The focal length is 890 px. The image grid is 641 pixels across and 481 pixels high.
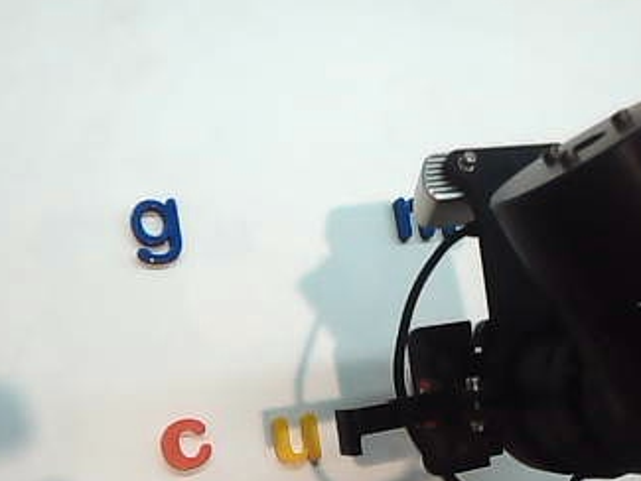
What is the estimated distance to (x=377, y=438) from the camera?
0.448m

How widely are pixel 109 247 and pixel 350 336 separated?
0.417 ft

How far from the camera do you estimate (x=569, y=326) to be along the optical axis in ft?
0.825

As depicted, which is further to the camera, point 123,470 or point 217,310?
point 217,310

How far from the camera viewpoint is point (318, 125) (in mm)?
491

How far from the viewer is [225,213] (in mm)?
461

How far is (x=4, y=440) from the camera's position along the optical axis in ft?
1.315

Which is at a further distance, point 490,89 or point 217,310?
point 490,89

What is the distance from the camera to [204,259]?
1.480 feet

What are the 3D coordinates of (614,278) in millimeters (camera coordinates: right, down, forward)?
(77, 10, 230)

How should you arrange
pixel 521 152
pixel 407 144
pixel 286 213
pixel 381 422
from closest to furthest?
pixel 381 422, pixel 521 152, pixel 286 213, pixel 407 144

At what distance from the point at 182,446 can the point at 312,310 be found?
0.095 meters

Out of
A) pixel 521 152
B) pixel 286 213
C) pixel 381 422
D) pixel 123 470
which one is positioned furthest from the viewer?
pixel 286 213

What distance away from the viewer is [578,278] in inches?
9.27

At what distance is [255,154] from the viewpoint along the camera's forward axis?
0.476 m

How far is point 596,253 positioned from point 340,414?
13.1 centimetres

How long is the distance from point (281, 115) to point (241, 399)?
6.08 inches

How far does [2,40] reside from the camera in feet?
1.496

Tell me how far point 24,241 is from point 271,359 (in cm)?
12.8

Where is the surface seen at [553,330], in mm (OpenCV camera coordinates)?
(82, 32, 311)

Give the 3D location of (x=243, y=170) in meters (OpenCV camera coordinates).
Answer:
(-0.040, -0.036, 0.471)

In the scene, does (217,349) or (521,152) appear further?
(217,349)

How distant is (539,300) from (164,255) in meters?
0.197
